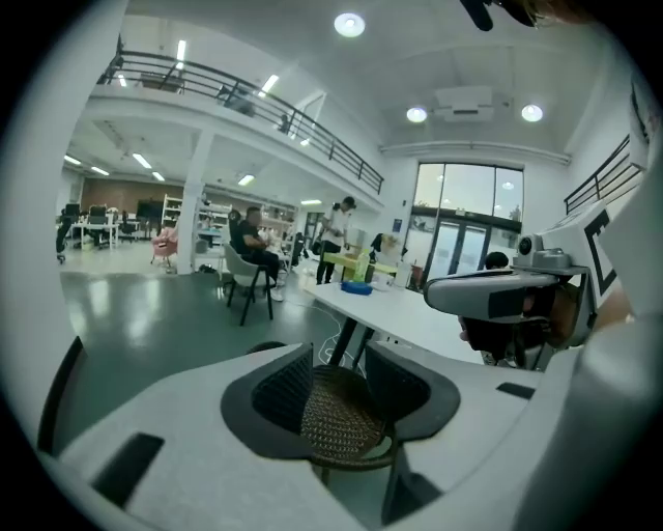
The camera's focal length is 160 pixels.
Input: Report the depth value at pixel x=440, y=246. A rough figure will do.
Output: Approx. 4.55m.
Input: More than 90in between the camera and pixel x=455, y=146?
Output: Yes.
